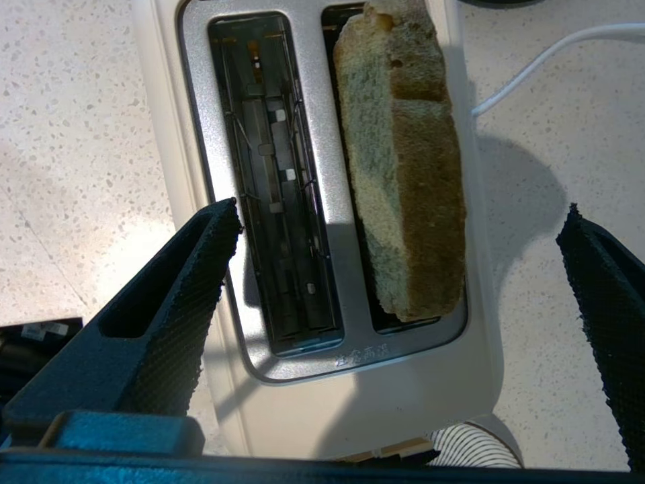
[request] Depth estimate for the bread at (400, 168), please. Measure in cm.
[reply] From where the picture was taken, the bread at (400, 168) is about 9.7 cm away.
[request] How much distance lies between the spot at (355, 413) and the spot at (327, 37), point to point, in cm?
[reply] distance from the spot at (355, 413) to the spot at (327, 37) is roughly 14.7 cm
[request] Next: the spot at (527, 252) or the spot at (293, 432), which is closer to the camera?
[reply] From the camera's viewpoint, the closer of the spot at (527, 252) and the spot at (293, 432) is the spot at (293, 432).
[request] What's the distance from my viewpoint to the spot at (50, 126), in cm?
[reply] The spot at (50, 126) lies at roughly 30.4 cm from the camera.
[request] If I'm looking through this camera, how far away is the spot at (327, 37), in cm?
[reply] Along the camera's viewing axis, the spot at (327, 37) is 16.3 cm out.
